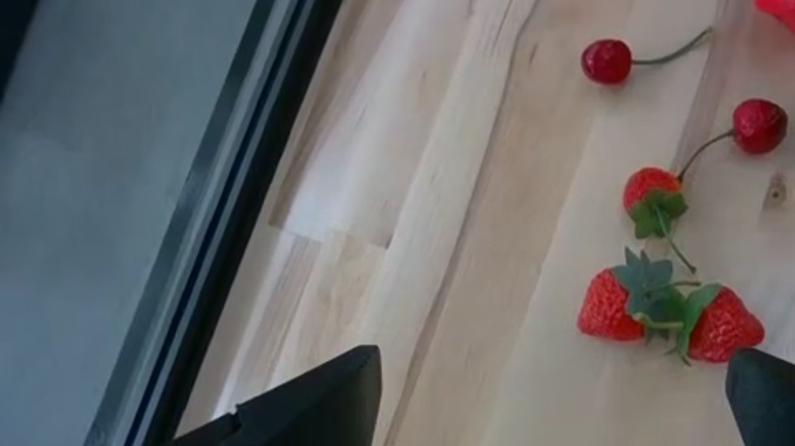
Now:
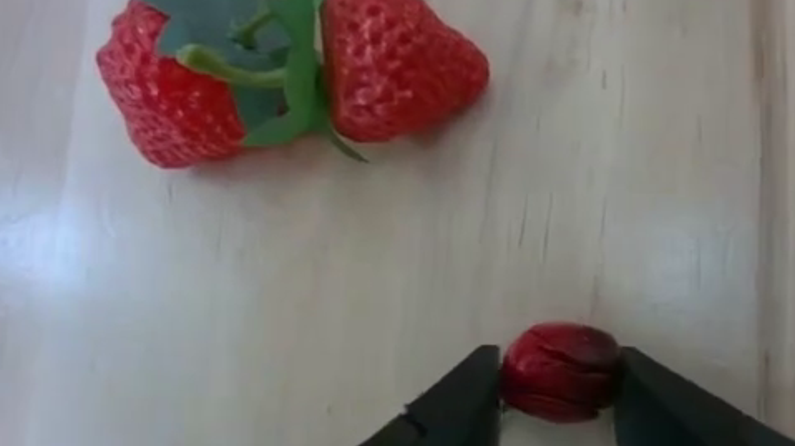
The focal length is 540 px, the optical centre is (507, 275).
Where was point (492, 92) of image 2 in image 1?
[762, 341]
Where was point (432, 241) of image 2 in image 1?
[712, 409]
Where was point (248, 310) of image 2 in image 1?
[607, 413]
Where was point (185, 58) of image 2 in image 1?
[637, 318]
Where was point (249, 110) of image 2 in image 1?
[649, 336]
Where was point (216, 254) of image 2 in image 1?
[596, 380]
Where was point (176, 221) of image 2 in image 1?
[578, 357]
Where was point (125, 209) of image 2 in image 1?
[553, 343]
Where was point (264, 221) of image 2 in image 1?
[625, 371]
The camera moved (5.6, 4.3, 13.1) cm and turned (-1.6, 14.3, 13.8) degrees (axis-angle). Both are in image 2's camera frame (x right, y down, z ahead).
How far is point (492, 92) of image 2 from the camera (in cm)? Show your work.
Same point in image 1: (762, 341)
Lens distortion: small
Corrected for the turn = (762, 341) rotated by (1.6, -14.3, -13.8) degrees = (618, 279)
Disparity in y = 279 - 92 = 187 px
Pixels from centre = 279 - 275 = 4 px
Depth = (focal length * move down - pixels from centre * move ahead) / disparity = (540 * 4.3 - 4 * 13.1) / 187 = (2322 - 52.4) / 187 = 2269.6 / 187 = 12.1 cm
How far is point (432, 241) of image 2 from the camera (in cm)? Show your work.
Same point in image 1: (712, 409)
Lens distortion: small
Corrected for the turn = (712, 409) rotated by (1.6, -14.3, -13.8) degrees = (591, 352)
Disparity in x = 591 - 432 = 159 px
Pixels from centre = 591 - 507 = 84 px
Depth = (focal length * move right - pixels from centre * move ahead) / disparity = (540 * 5.6 - 84 * 13.1) / 159 = (3024 - 1100.4) / 159 = 1923.6 / 159 = 12.1 cm
